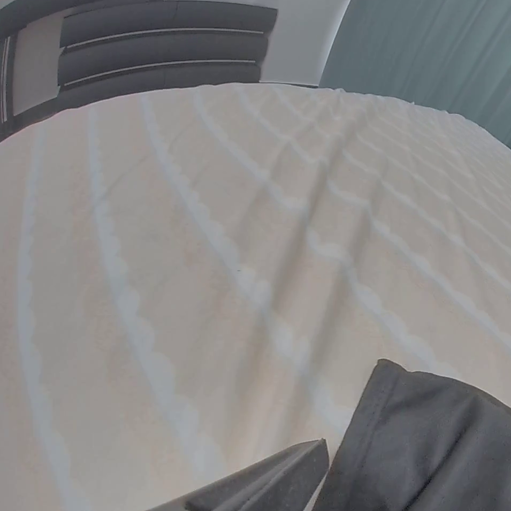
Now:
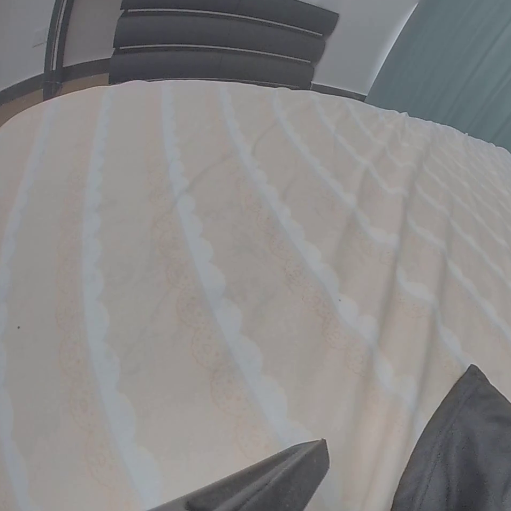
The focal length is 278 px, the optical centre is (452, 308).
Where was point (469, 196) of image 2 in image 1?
[408, 157]
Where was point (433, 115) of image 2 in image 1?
[386, 94]
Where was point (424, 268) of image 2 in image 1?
[340, 228]
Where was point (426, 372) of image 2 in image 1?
[331, 333]
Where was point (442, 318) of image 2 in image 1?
[359, 276]
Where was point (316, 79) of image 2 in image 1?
[264, 78]
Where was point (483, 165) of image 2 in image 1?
[431, 129]
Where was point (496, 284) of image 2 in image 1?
[433, 238]
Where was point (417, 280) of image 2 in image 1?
[330, 240]
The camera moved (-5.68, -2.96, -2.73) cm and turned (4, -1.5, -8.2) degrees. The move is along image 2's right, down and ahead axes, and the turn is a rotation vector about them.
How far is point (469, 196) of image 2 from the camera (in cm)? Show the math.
Same point in image 1: (408, 157)
Lens distortion: too large to triangulate
Estimated depth ≈ 46.7 cm
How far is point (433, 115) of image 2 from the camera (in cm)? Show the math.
Same point in image 1: (386, 94)
Lens distortion: too large to triangulate
Estimated depth ≈ 153.2 cm
